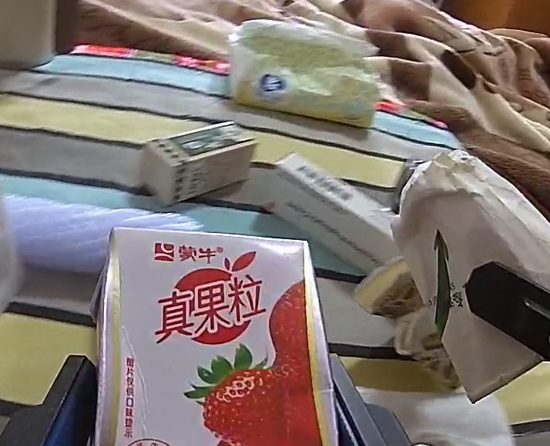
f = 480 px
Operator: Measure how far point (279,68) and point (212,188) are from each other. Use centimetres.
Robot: Somewhere around 16.4 cm.
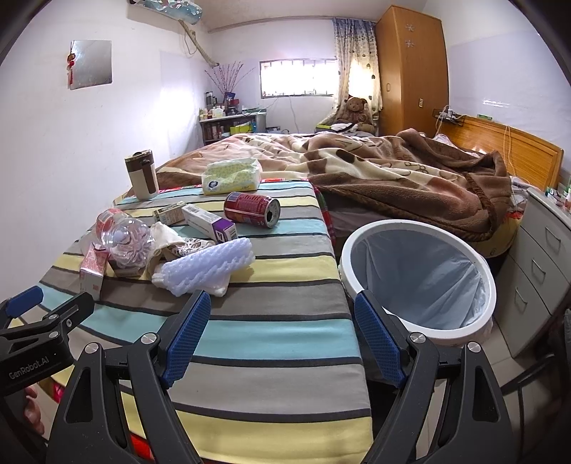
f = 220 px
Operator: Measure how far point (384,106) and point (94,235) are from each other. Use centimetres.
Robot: Somewhere around 271.3 cm.
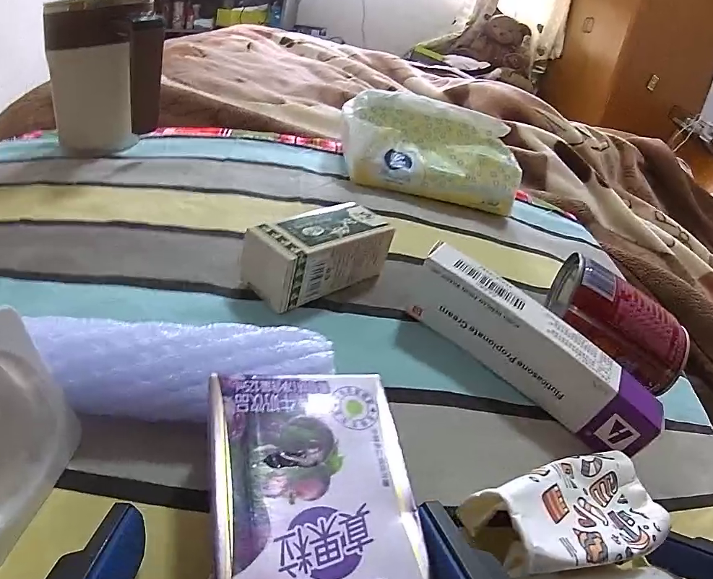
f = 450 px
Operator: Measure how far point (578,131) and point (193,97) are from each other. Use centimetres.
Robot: Somewhere around 78.3 cm.
